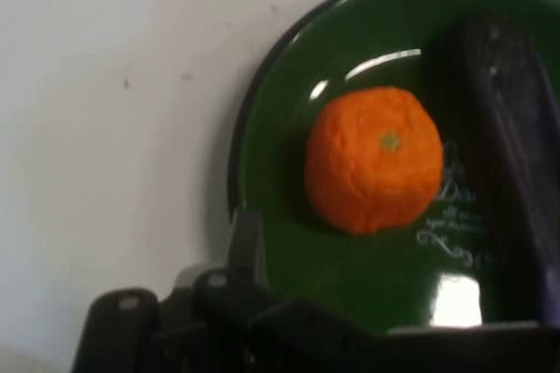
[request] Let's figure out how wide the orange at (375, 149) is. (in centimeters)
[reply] 6.0 cm.
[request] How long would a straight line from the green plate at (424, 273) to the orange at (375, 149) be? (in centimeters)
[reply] 7.1 cm.
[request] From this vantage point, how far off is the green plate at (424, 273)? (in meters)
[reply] 0.312 m.
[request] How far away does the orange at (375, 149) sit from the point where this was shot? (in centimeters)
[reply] 28.2 cm.
